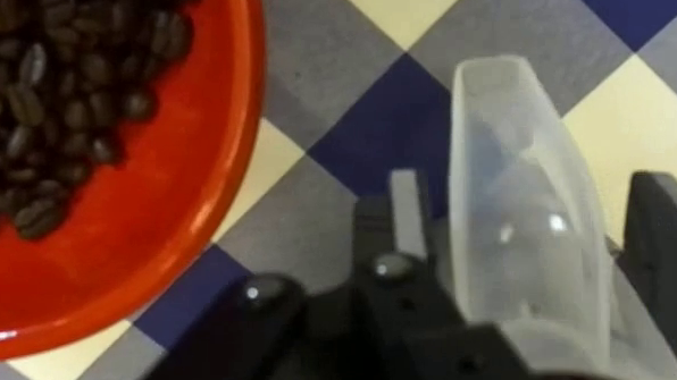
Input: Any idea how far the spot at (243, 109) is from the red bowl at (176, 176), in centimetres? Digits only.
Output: 4.4
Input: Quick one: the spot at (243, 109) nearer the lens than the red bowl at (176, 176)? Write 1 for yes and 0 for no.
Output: 1
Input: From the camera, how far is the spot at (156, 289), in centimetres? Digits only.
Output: 20.0
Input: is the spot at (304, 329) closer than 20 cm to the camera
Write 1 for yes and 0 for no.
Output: 1
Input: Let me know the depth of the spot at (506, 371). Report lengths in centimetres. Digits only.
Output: 9.8
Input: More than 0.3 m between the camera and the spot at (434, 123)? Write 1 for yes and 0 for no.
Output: 0
